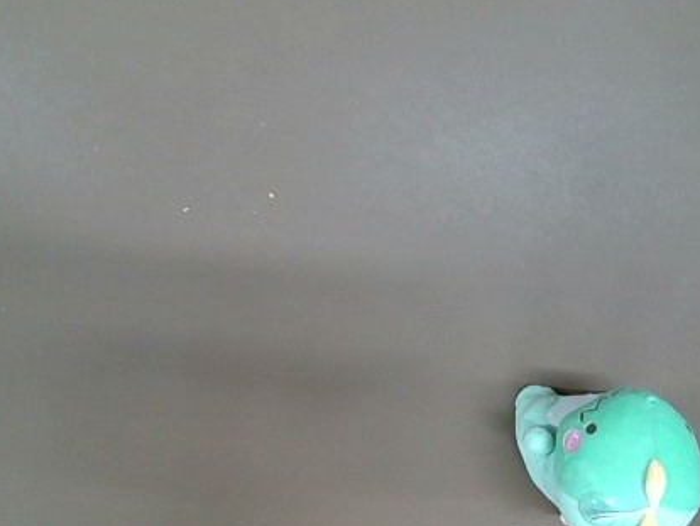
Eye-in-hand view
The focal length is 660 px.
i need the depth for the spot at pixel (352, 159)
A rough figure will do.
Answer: 59 cm
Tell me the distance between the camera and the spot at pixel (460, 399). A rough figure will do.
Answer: 60 cm
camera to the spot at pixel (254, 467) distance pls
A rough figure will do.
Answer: 63 cm
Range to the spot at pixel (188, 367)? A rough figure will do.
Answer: 62 cm
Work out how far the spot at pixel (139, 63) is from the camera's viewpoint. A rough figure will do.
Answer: 60 cm
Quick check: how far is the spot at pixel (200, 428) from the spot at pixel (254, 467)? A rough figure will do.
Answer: 6 cm
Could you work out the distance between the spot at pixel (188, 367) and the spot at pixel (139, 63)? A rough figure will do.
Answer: 28 cm
